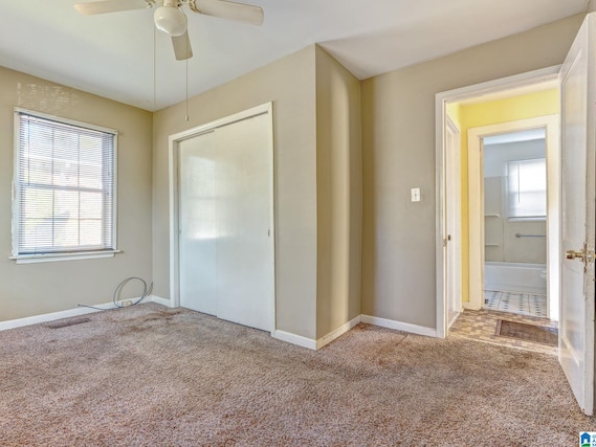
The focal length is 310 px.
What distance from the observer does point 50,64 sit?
2873mm

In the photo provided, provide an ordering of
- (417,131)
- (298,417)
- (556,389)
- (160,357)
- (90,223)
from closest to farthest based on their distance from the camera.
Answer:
1. (298,417)
2. (556,389)
3. (160,357)
4. (417,131)
5. (90,223)

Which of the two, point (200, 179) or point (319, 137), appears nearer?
point (319, 137)

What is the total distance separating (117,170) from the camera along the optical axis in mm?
3830

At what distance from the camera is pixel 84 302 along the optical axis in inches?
138

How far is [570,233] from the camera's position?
2006mm

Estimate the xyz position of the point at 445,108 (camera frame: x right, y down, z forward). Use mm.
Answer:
(1316, -1032, 2863)

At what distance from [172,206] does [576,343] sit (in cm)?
391

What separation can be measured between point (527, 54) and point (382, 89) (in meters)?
1.14

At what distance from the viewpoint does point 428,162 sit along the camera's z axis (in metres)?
2.90

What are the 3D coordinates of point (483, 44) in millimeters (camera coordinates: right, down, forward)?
(1526, -1481, 2658)

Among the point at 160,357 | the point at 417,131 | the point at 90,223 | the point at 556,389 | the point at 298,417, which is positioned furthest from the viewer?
the point at 90,223

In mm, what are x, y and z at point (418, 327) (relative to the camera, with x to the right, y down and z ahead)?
(1109, 959, 2948)

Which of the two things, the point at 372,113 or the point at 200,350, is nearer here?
the point at 200,350

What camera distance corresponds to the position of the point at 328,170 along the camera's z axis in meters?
2.75

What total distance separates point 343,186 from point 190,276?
7.24 ft

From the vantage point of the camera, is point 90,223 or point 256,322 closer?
point 256,322

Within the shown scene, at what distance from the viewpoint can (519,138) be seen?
5611 mm

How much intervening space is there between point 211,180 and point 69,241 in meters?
1.73

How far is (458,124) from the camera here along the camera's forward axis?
3.73 meters

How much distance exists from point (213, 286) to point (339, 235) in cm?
164

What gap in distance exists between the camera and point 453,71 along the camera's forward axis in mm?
2798

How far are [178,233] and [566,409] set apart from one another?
12.4 ft
